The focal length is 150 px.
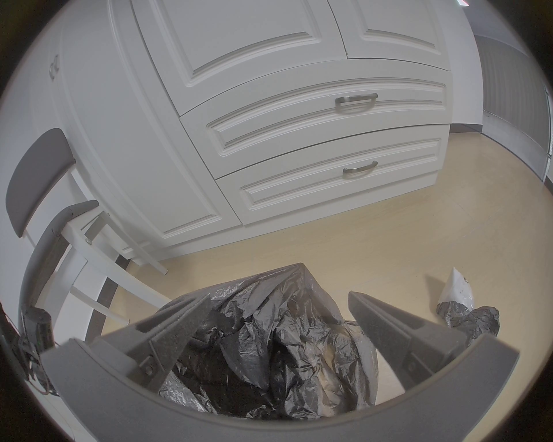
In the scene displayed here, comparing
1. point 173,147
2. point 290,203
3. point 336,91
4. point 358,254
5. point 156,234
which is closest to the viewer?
point 336,91

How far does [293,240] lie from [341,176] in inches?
9.97

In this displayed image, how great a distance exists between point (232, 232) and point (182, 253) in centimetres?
30.3

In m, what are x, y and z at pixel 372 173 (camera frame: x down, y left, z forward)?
(-0.146, -0.295, 0.399)

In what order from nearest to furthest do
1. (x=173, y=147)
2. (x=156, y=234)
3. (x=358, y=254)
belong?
(x=173, y=147), (x=358, y=254), (x=156, y=234)

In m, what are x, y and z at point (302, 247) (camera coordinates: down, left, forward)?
(0.081, -0.082, 0.466)

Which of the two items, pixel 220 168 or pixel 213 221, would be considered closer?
pixel 220 168

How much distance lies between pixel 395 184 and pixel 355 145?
0.791 ft

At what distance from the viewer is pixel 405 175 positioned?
39.8cm

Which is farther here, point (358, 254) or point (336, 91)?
point (358, 254)

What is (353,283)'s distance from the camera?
33.1cm

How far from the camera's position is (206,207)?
0.443 meters

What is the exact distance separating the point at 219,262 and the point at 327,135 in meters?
0.536

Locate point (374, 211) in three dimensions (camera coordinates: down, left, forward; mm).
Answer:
(-33, -340, 462)

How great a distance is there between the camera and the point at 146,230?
1.609 feet

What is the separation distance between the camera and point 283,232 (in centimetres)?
53.6

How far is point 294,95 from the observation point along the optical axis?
0.850ft

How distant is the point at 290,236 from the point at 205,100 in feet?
1.501

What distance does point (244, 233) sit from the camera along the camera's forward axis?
542 mm

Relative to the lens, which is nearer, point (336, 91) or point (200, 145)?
point (336, 91)

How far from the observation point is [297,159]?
36.2 centimetres

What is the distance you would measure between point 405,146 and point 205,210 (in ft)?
2.142

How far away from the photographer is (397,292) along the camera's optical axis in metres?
0.272
